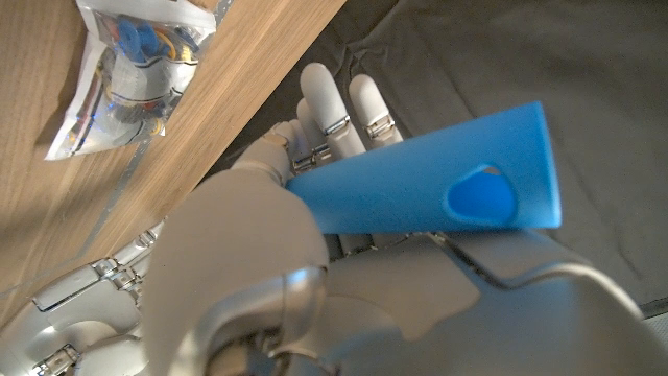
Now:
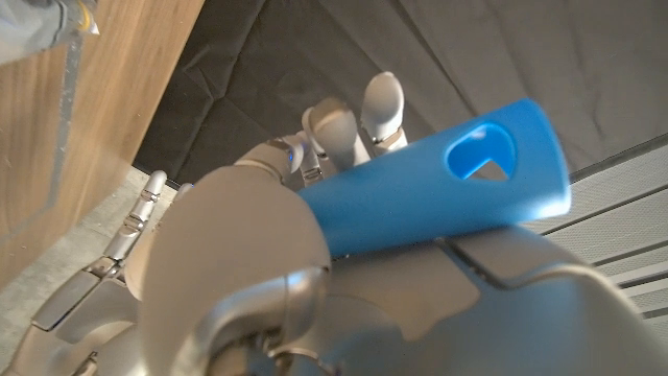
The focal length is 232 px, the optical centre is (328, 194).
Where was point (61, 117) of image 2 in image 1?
[117, 186]
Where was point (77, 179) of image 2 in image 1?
[112, 234]
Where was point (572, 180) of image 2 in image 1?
hidden
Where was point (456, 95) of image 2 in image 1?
hidden
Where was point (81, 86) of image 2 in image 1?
[142, 165]
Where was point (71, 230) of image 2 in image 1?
hidden
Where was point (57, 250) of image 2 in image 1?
hidden
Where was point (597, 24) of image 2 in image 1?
[598, 165]
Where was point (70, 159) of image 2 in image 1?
[112, 218]
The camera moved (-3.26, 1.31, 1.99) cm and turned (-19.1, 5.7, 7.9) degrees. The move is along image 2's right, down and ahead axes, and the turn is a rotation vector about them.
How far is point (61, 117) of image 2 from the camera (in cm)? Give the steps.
Match in image 1: (117, 186)
Lens distortion: small, but non-square pixels can throw off triangulation
Estimated depth ≈ 29.6 cm
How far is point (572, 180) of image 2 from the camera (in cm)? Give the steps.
Match in image 1: hidden, so can't triangulate
Estimated depth ≈ 58.3 cm
